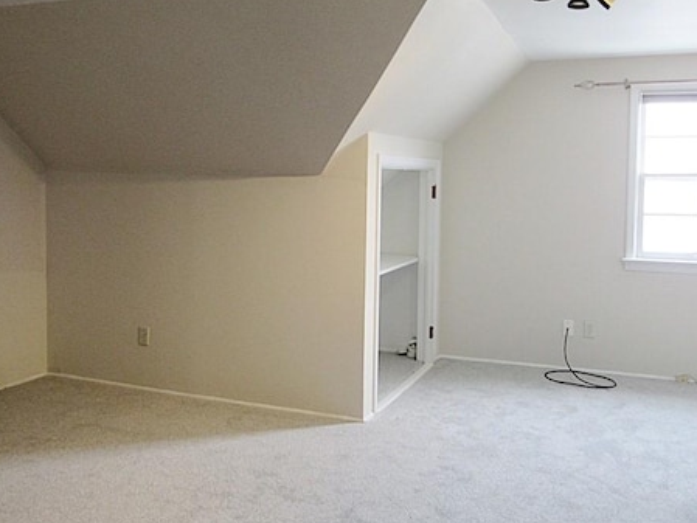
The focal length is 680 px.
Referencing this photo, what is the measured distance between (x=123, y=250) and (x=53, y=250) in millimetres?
577

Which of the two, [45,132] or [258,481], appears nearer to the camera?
[258,481]

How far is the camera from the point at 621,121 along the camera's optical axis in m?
4.58

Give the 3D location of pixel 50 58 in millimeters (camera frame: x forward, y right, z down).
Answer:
(3607, -1583, -1082)

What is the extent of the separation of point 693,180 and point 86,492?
405 centimetres

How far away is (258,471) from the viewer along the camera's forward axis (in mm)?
3184

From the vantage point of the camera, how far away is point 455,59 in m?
3.63

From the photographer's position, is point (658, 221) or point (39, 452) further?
point (658, 221)

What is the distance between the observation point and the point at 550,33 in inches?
150

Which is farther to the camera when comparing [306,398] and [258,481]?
[306,398]

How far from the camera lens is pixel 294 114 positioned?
136 inches

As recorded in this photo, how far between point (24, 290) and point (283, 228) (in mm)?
1890

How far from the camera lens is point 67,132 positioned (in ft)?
13.7

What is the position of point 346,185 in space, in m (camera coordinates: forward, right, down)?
(3.76, -0.01, -0.42)

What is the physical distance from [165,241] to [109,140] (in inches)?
27.5

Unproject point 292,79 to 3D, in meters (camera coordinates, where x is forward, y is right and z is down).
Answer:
(3.26, -0.27, -0.88)

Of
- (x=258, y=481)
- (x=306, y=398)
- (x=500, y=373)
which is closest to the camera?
(x=258, y=481)

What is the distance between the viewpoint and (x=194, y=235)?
421cm

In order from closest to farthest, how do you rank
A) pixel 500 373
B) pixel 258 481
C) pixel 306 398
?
pixel 258 481, pixel 306 398, pixel 500 373

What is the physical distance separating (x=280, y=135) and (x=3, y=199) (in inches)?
77.8

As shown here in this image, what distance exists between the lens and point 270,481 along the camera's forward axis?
3.07 m

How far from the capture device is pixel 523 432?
3.66 m

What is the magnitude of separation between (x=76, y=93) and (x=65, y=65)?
0.70ft
